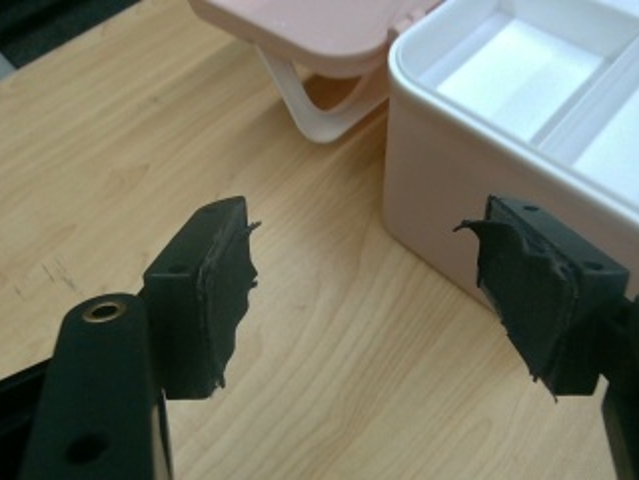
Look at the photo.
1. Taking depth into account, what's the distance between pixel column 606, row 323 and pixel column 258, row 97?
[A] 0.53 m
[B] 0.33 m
[B]
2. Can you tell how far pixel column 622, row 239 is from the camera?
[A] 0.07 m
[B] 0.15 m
[B]
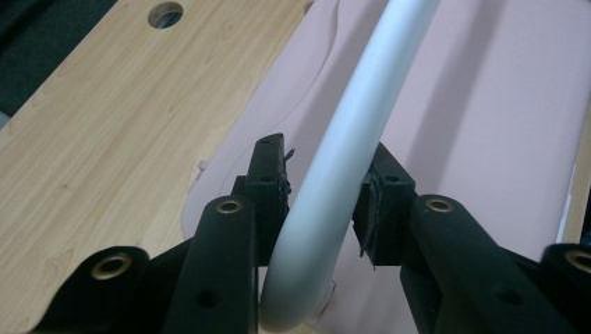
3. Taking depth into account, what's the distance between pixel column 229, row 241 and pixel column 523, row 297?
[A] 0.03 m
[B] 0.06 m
[B]
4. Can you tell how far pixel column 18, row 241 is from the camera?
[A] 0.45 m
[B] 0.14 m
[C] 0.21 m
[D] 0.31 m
[D]
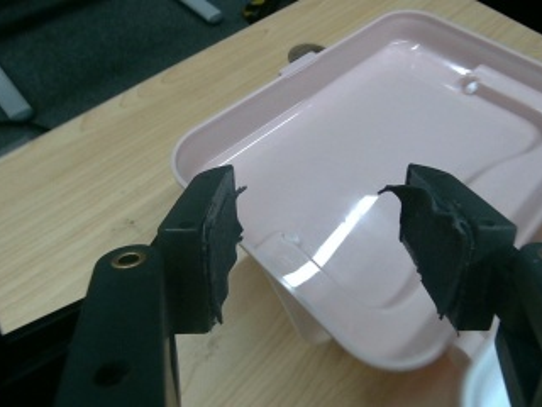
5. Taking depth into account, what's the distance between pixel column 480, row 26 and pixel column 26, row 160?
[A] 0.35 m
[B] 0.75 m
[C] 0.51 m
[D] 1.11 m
[C]
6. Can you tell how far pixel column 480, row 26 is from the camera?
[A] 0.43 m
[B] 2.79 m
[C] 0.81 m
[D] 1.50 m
[A]
